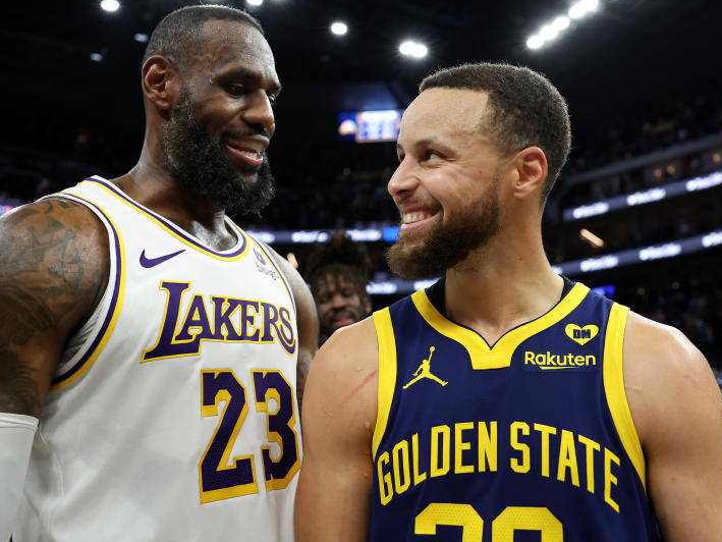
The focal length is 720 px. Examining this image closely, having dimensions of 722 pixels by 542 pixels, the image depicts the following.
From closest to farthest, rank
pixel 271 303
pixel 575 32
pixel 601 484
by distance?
pixel 601 484 → pixel 271 303 → pixel 575 32

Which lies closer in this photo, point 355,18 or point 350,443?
point 350,443

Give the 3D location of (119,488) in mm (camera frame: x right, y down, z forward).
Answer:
(-565, 508, 1701)

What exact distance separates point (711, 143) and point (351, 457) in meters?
23.6

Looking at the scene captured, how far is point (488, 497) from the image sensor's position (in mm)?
1522

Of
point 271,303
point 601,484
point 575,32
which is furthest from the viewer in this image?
point 575,32

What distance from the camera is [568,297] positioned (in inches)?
69.2

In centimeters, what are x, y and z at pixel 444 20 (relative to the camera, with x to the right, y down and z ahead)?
(246, -736, 2111)

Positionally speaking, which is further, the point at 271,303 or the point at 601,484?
the point at 271,303

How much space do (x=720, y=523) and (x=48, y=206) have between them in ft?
5.48

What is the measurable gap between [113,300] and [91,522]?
1.68ft

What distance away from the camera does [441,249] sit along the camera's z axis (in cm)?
174

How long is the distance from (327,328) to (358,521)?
7.64 feet

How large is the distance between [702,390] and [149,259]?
1329 millimetres

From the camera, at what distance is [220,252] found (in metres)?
2.10

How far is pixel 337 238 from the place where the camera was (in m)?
4.35

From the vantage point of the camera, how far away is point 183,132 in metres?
2.13

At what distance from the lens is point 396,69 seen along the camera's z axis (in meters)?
24.6

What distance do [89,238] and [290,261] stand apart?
3.74 feet

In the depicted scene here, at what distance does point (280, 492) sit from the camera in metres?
1.93

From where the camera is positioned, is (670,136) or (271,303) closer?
(271,303)

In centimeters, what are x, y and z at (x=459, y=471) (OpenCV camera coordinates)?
(21, 42, 154)

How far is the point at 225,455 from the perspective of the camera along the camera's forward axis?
71.7 inches
